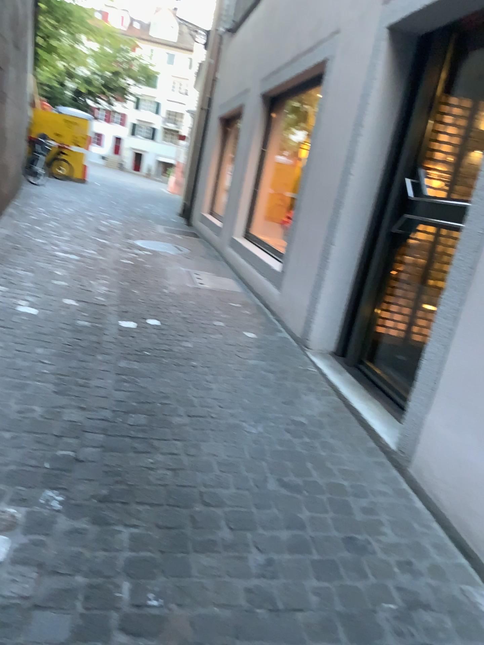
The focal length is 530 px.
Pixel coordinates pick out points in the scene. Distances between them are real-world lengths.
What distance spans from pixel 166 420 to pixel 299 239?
2.31 m

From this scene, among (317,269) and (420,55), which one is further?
(317,269)

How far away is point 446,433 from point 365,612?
795 mm

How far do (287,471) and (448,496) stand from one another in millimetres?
625

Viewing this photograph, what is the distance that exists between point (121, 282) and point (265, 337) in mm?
1635

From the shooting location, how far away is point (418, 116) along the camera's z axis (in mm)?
3199

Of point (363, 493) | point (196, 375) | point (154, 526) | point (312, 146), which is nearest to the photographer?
point (154, 526)

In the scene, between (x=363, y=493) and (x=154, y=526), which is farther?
(x=363, y=493)

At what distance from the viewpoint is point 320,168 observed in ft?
13.5

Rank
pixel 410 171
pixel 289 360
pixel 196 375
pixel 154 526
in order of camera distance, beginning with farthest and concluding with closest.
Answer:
pixel 289 360 > pixel 410 171 > pixel 196 375 > pixel 154 526

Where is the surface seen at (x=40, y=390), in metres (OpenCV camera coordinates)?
(-0.93, 0.35, 2.49)

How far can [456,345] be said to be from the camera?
2.05m

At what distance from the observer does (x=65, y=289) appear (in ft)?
13.8

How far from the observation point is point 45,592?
56.5 inches

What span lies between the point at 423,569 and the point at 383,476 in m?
0.56

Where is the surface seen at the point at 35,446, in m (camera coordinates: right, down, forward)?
(-0.79, 0.50, 2.06)

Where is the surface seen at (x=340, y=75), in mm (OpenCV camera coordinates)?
(728, -1761, 3924)

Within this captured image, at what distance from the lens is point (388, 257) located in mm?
3332

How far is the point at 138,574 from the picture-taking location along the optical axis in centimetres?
154

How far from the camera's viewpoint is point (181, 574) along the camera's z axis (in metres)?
1.57

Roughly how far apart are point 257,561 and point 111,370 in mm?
1506

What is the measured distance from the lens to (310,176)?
4.38 m

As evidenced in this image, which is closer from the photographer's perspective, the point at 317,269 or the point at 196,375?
the point at 196,375
